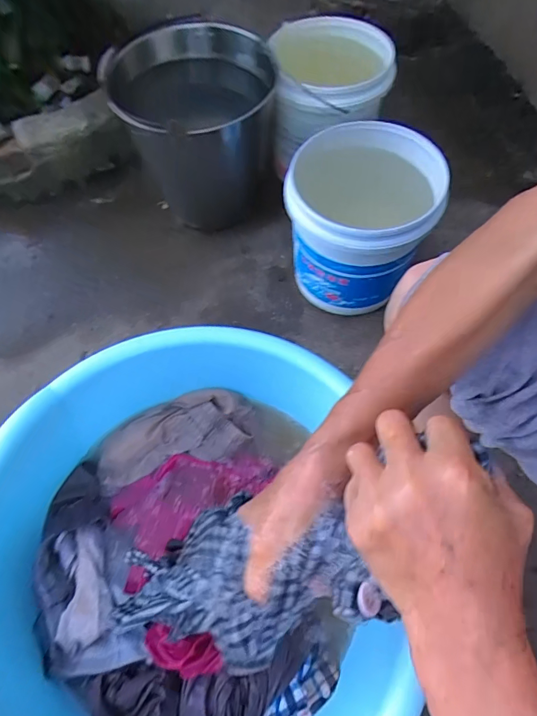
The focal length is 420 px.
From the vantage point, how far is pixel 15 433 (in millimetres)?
574

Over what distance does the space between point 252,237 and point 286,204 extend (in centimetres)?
26.8

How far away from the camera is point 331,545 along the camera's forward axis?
0.295 meters

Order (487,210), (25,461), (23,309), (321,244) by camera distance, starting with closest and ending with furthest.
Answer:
1. (25,461)
2. (321,244)
3. (23,309)
4. (487,210)

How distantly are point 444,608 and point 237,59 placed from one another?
3.135 feet

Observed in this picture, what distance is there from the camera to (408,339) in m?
0.282

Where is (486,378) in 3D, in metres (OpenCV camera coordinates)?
(0.178, 0.017, 0.341)

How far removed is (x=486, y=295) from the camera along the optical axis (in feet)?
0.854

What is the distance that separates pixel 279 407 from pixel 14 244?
0.733 meters

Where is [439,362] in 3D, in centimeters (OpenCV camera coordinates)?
(11.4, 0.3, 27.7)

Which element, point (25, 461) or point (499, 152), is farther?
point (499, 152)

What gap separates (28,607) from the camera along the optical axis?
56.6 centimetres

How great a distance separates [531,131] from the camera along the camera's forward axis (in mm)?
1086

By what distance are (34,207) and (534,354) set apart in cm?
105.8

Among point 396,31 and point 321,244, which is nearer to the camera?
point 321,244

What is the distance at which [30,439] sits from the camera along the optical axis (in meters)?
0.594

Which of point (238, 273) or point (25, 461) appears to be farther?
point (238, 273)

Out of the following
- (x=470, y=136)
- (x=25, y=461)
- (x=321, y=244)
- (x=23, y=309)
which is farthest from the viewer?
(x=470, y=136)

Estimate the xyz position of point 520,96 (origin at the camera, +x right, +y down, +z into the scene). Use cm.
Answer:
(66.3, -68.8, 109.3)

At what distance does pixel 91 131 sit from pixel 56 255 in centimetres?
28.9

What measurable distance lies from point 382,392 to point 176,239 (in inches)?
29.78

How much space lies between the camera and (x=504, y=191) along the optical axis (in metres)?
1.026

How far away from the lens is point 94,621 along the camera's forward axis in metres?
0.551
